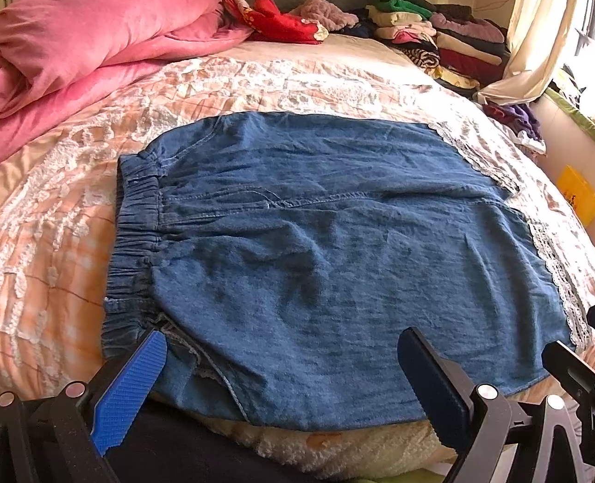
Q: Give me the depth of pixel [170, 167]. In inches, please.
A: 10.0 inches
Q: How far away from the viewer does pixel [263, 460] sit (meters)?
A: 0.153 meters
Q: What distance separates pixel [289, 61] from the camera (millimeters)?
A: 553 millimeters
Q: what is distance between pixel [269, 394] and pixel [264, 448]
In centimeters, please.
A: 5.8 centimeters
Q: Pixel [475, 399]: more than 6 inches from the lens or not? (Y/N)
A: N
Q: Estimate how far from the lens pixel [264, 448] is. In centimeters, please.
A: 16.0 centimeters
